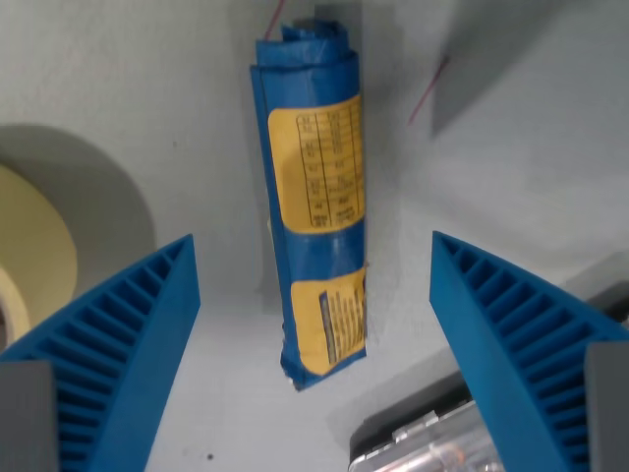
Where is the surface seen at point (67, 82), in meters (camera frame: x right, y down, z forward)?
(-0.097, -0.062, 0.233)

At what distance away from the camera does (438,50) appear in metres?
0.227

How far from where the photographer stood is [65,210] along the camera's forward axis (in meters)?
0.259

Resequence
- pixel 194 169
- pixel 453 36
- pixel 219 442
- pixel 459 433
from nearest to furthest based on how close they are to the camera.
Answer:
1. pixel 453 36
2. pixel 194 169
3. pixel 459 433
4. pixel 219 442

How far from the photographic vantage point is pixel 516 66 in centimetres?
22.9

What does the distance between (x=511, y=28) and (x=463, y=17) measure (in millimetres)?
19

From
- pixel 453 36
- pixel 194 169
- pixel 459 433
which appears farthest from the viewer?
pixel 459 433

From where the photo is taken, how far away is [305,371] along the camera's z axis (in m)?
0.262

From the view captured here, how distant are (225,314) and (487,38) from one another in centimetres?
16.5

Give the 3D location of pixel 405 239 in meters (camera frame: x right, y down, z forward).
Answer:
(0.039, -0.001, 0.263)

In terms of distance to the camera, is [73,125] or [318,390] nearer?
[73,125]

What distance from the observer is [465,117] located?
23.9 cm

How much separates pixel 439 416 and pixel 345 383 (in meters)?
0.048

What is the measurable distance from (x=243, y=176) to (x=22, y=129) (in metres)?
0.090

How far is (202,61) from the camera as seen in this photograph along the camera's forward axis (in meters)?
0.229

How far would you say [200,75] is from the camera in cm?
23.2

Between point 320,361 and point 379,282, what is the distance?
0.045m

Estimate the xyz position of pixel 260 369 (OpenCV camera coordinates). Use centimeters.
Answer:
(-2.8, 6.3, 29.7)

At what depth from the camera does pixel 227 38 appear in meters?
0.225

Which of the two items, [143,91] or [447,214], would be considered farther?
[447,214]

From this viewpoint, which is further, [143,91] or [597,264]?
[597,264]

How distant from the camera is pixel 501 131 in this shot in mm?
241

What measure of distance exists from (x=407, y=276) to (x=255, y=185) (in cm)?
8.1
